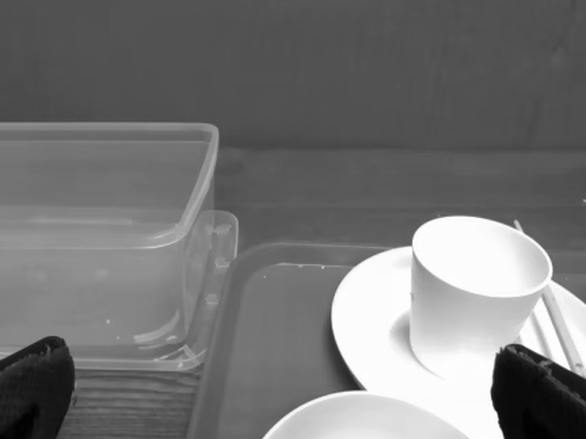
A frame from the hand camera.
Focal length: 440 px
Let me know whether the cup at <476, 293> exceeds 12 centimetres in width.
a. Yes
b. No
b

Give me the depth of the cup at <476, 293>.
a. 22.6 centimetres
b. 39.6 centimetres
a

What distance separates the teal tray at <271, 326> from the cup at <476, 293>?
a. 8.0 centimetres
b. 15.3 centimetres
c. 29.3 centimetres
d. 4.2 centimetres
b

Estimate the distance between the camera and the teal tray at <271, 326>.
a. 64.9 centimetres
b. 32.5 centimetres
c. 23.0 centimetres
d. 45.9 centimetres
b

